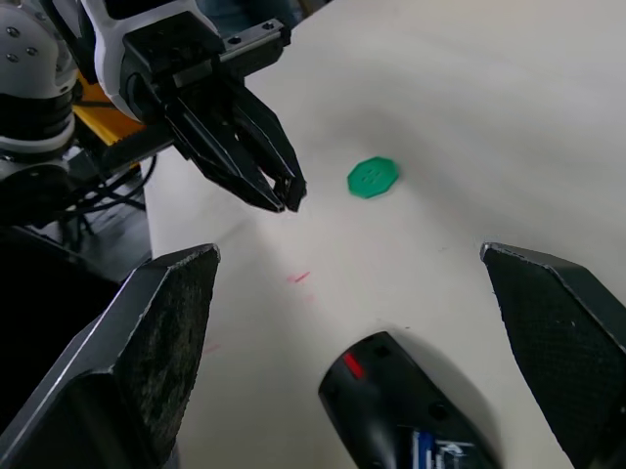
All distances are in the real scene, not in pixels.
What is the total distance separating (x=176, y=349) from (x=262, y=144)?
107mm

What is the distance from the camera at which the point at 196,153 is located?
0.17 m

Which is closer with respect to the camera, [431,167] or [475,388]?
[475,388]

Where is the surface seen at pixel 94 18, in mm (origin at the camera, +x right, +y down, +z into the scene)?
(-95, -92, 166)

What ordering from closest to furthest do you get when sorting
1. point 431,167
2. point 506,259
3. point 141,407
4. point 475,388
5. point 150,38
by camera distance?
1. point 141,407
2. point 506,259
3. point 150,38
4. point 475,388
5. point 431,167

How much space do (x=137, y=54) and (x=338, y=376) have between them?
19.3 centimetres

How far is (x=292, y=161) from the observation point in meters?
0.16

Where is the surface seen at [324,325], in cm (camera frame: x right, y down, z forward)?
(0.9, 6.9, 26.9)

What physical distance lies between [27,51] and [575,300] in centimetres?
30.6

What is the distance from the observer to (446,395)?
20.9 cm

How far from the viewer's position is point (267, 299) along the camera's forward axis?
308mm

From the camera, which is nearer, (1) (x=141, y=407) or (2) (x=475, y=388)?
(1) (x=141, y=407)

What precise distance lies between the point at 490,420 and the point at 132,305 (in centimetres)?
19.6

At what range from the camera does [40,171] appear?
0.30 meters

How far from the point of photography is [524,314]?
0.08 metres

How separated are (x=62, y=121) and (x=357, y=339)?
0.893 ft

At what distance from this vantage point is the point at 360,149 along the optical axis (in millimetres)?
375

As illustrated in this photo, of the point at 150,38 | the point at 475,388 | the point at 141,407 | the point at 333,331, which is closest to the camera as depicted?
the point at 141,407

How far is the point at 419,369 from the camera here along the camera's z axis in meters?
0.20

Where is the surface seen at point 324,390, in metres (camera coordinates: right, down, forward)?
(0.008, 0.095, 0.222)

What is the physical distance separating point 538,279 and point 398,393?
14.0 centimetres

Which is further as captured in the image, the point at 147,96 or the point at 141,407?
the point at 147,96

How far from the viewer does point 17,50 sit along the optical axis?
231mm
